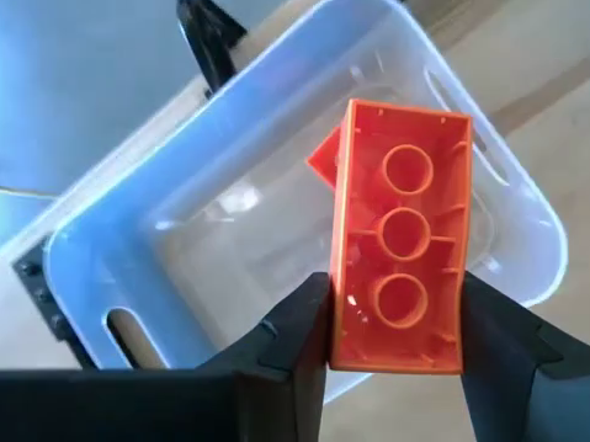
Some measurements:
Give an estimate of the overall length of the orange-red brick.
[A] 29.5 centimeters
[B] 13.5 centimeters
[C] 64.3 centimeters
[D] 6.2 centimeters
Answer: D
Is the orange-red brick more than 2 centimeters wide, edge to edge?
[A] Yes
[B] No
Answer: A
